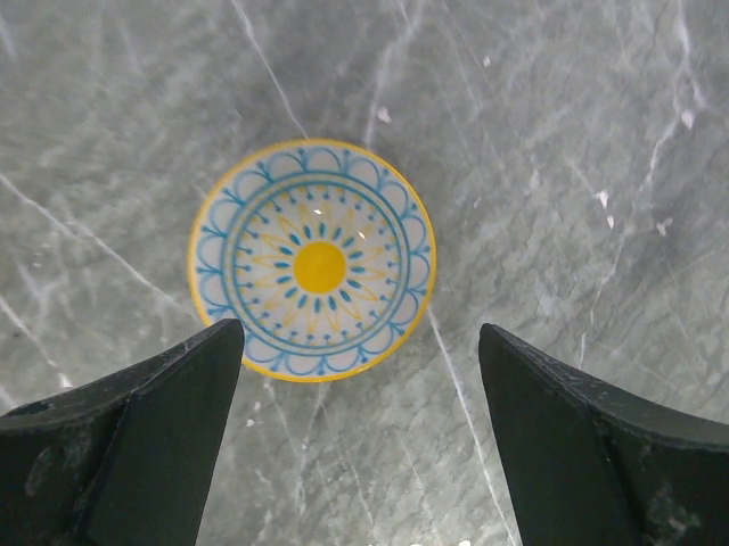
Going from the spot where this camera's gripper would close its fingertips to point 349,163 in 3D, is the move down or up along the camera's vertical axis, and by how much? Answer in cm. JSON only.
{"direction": "up", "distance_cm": 7.8}

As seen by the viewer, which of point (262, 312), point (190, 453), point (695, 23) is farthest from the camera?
point (695, 23)

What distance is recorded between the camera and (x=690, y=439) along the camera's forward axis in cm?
6.1

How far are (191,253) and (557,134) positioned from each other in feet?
0.761

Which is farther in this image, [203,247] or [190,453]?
[203,247]

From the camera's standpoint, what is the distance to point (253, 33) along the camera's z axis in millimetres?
293

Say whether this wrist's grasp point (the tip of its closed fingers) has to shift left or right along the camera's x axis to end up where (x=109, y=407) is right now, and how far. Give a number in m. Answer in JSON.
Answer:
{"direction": "left", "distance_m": 0.045}

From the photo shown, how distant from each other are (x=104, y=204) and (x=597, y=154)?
31.6cm

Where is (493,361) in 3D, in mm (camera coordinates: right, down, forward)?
(39, 26, 134)

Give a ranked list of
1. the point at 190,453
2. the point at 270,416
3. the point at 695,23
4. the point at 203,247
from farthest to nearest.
the point at 695,23 > the point at 270,416 > the point at 203,247 > the point at 190,453

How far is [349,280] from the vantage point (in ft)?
0.854

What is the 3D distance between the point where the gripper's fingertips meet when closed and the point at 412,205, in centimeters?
9.7

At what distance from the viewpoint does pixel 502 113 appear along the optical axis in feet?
0.935

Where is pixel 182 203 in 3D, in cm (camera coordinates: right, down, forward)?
(-11.5, -4.6, 28.2)

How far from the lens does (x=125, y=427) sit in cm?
7.9

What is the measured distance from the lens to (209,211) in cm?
22.5

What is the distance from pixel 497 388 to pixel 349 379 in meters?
0.150

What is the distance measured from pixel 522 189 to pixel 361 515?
0.221 m

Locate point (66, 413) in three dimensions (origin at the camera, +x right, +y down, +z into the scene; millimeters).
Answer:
(-48, 22, 72)

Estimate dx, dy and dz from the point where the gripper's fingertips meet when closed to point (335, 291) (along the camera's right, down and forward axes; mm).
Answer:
(-17, -10, 111)

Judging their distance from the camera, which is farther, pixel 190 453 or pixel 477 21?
pixel 477 21

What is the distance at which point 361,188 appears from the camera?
0.797 ft

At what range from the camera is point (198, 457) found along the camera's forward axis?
11.3 cm

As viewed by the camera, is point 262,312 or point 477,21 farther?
point 477,21

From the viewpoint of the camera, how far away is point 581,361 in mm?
268

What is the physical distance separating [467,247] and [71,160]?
10.26 inches

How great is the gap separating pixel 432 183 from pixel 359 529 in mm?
214
